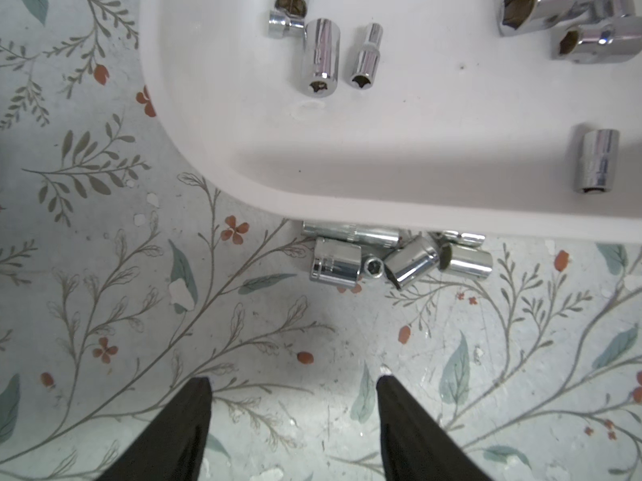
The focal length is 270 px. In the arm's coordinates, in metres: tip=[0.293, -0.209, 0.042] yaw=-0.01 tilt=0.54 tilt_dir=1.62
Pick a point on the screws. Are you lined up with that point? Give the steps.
Screws: at (399, 259)
Going straight down, the gripper lands at: (303, 352)
Offset right in the image ~ 0.047 m
Offset up in the image ~ 0.042 m
Image right, in the arm's axes = (cos(yaw), sin(yaw)) = (cos(-0.01), sin(-0.01)) = (1.000, -0.010)
Image up, in the arm's axes = (-sin(yaw), cos(yaw)) = (0.010, 1.000)
Move = offset right * image right + offset up * image up = 0.047 * (1.000, -0.010) + 0.042 * (0.010, 1.000) = (0.047, 0.042) m
New position = tip + move = (0.293, -0.209) + (0.047, 0.042) = (0.340, -0.167) m
Length of the move = sqrt(0.047**2 + 0.042**2) = 0.063 m
Lined up (within 0.02 m)? 0.063 >= 0.02, so no
